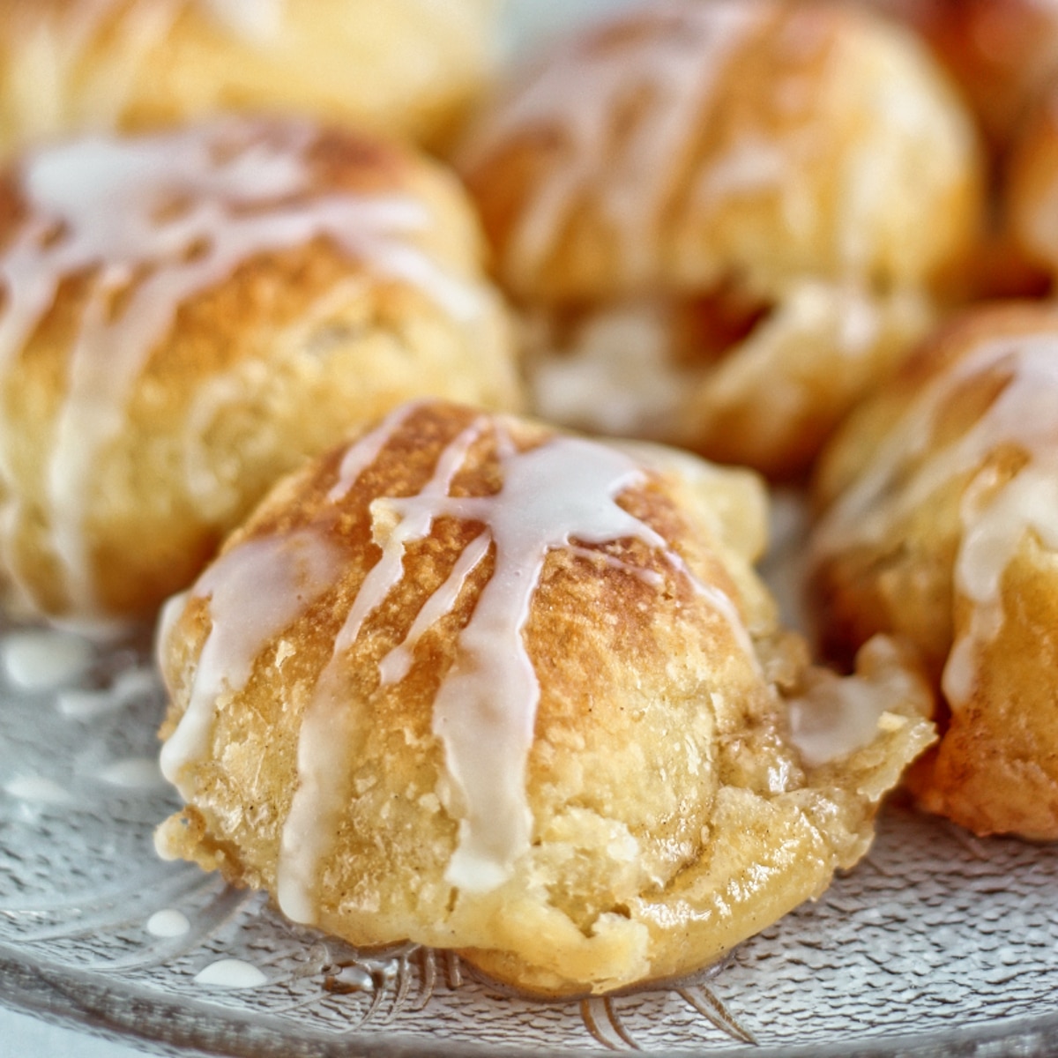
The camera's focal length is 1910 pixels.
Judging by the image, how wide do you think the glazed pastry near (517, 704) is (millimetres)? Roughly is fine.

70 mm

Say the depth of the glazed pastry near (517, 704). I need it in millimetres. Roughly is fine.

172 mm

